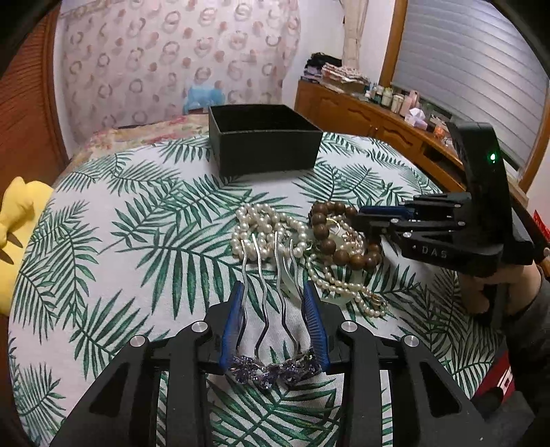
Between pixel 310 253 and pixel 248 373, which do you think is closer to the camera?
pixel 248 373

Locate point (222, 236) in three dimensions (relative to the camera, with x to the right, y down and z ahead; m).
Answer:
(-0.046, 0.002, 0.182)

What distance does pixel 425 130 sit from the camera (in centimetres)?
107.1

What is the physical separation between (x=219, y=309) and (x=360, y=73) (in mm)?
2121

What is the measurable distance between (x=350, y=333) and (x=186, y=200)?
7.67 inches

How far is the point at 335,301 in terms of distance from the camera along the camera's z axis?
152mm

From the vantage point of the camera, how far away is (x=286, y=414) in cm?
9.4

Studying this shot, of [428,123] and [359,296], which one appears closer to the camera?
[359,296]

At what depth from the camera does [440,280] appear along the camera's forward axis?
17.8 cm

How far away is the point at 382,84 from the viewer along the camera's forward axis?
4.516 feet

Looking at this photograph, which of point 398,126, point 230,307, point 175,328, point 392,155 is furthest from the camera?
point 398,126

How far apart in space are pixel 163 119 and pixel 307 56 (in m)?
1.608

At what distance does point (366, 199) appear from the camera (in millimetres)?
251

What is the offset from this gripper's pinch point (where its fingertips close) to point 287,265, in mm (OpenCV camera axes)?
(10, -10, 33)

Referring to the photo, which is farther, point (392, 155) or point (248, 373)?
point (392, 155)

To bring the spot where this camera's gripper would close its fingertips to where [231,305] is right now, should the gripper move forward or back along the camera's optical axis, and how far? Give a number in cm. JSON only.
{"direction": "back", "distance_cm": 3.6}

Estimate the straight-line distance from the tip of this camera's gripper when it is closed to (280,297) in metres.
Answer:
0.024

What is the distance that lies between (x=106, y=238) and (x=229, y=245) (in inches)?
4.99

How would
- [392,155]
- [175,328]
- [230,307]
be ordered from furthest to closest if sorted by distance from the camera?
[392,155]
[175,328]
[230,307]

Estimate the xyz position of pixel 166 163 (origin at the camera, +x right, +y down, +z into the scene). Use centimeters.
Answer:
(-14.7, -9.5, 25.0)

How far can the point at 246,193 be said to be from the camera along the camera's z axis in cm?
22.5

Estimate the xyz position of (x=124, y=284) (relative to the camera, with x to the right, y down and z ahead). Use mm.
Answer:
(-120, 40, 134)

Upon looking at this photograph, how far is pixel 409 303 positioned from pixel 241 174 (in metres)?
0.229

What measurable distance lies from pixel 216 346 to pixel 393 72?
221.8 centimetres

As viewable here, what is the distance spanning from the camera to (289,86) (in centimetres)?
184.6

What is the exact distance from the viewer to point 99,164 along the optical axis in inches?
9.48

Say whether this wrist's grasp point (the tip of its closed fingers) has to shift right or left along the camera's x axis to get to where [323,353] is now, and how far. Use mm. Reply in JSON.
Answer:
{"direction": "right", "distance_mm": 18}
